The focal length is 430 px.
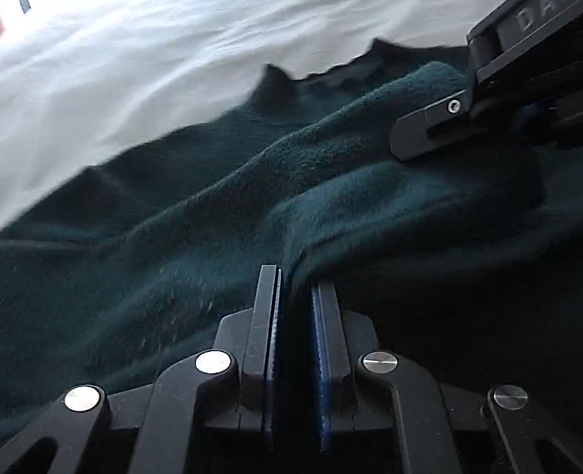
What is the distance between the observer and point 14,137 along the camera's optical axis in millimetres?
374

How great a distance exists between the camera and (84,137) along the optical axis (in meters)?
0.338

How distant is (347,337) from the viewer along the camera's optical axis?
0.093 meters

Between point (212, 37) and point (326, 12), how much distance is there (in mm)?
141

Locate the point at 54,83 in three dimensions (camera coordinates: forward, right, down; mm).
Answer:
(467, -312, -190)

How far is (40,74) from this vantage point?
0.511m

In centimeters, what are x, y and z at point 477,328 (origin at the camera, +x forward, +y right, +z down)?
(14.2, 6.7, 3.5)

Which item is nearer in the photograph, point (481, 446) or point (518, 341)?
point (481, 446)

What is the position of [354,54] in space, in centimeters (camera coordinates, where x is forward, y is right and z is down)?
(35.9, 5.8, -16.5)

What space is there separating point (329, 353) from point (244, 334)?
20 millimetres

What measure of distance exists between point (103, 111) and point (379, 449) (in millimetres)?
393

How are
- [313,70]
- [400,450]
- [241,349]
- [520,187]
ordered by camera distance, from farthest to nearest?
[313,70]
[520,187]
[241,349]
[400,450]

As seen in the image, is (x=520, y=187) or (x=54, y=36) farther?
(x=54, y=36)

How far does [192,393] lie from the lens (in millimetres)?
71

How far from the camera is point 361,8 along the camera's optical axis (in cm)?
44.8

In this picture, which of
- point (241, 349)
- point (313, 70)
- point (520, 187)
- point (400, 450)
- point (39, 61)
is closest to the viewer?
point (400, 450)

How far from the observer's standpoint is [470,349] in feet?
0.450

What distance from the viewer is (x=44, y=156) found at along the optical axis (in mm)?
330

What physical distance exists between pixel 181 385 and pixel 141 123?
0.312 meters

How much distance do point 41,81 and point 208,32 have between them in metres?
0.247

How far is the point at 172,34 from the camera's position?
49.7 centimetres
